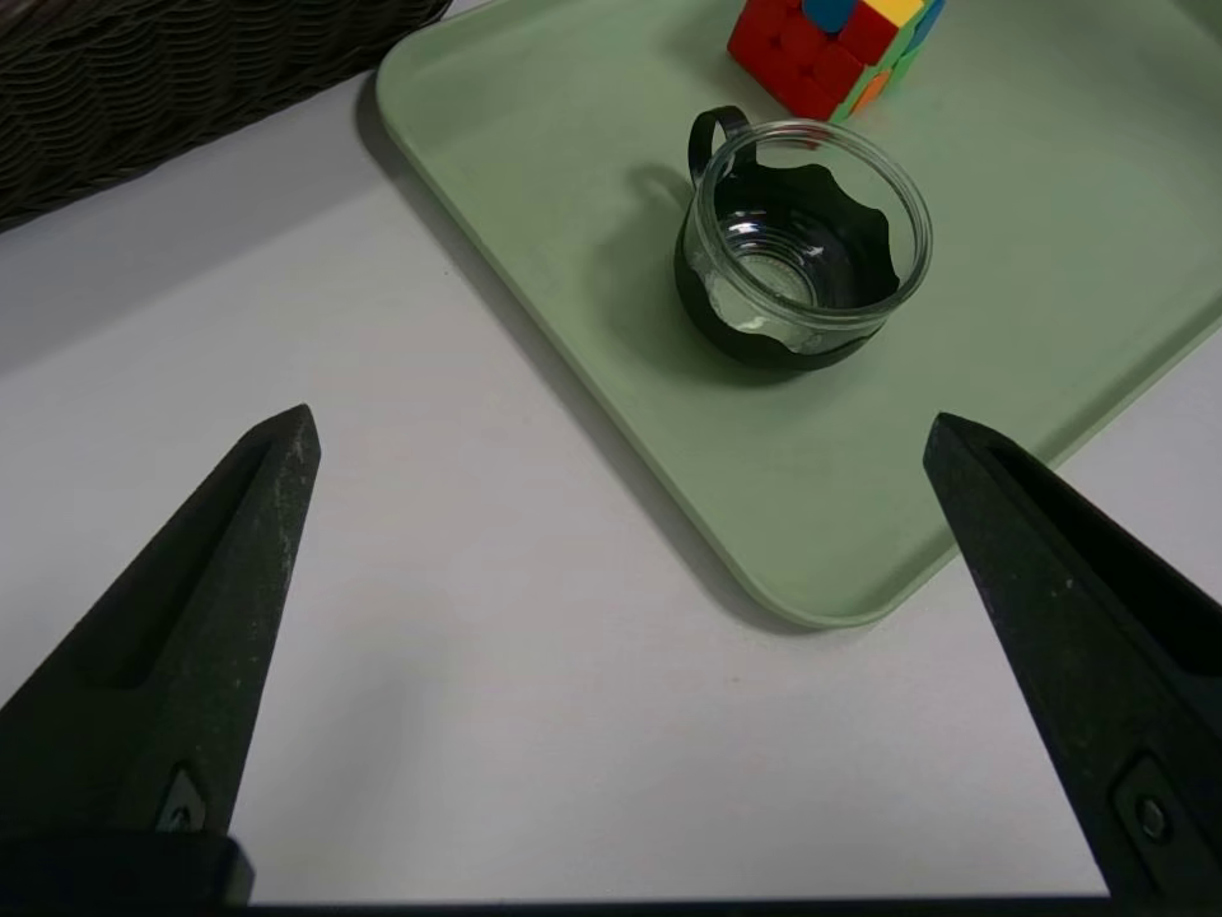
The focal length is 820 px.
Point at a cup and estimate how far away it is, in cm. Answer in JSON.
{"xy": [802, 243], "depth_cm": 29.1}
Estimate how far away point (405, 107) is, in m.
0.309
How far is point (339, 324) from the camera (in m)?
0.276
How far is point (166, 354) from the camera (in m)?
0.264
